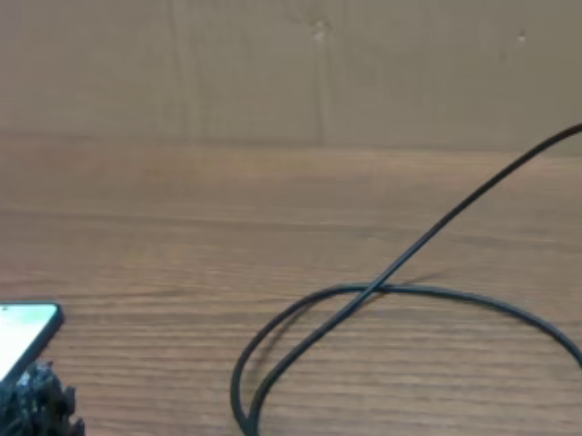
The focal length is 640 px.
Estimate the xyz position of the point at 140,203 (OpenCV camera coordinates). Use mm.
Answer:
(-127, -14, 580)

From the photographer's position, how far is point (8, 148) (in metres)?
0.723

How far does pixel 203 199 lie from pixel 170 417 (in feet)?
0.828

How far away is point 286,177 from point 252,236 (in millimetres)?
104

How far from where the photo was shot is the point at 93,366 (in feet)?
1.310

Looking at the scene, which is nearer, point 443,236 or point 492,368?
point 492,368

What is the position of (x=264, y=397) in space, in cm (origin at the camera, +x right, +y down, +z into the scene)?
(-1.2, 9.6, 35.8)

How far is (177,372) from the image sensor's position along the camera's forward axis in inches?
15.14

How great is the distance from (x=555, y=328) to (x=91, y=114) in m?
0.540

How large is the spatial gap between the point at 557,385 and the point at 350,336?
0.123 metres

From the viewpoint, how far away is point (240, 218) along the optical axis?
1.761 ft

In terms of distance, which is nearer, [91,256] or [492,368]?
[492,368]

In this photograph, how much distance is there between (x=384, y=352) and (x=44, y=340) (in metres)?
0.208

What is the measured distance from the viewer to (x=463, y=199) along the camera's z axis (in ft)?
1.732

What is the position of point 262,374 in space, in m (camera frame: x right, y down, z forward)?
(-0.014, 0.088, 0.376)

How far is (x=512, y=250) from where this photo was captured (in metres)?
0.453

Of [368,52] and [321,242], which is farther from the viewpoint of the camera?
[368,52]

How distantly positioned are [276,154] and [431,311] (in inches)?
11.36

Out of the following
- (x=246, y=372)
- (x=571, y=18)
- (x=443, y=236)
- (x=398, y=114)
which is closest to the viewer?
(x=246, y=372)

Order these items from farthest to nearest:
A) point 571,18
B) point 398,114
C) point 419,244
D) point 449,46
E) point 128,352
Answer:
point 398,114 → point 449,46 → point 571,18 → point 419,244 → point 128,352

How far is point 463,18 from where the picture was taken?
1.823 feet

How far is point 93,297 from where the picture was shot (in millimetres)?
460

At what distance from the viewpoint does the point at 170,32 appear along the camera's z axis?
2.131ft
